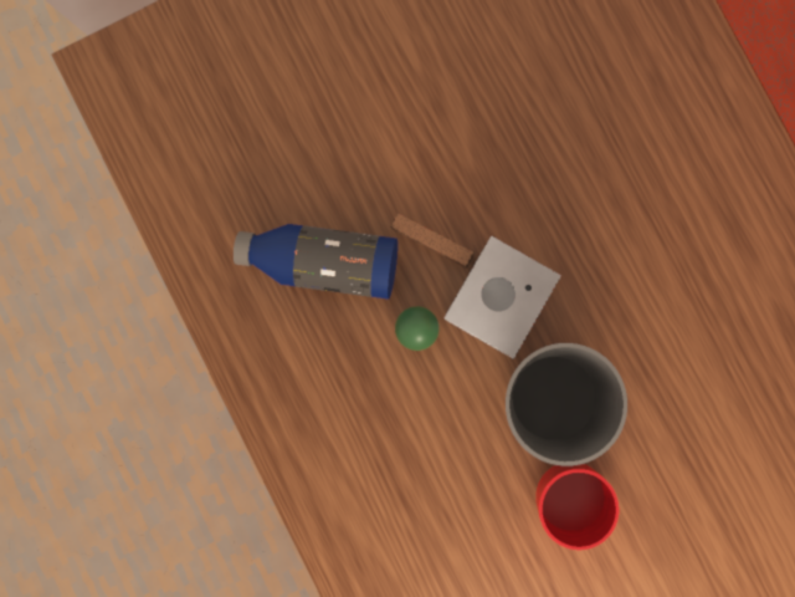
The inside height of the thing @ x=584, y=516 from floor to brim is 3 in.
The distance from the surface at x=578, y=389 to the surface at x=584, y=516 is 4 in.
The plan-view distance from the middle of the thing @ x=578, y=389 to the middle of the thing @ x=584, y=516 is 4 in.
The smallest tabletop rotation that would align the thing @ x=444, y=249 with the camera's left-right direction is 28 degrees.
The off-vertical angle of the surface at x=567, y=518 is 90 degrees.
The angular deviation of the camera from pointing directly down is 6 degrees.
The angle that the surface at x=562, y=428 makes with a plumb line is 90 degrees.
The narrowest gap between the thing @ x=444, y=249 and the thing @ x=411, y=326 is 2 in.
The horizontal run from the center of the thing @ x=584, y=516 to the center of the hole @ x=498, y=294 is 8 in.
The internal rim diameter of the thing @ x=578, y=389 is 3 in.
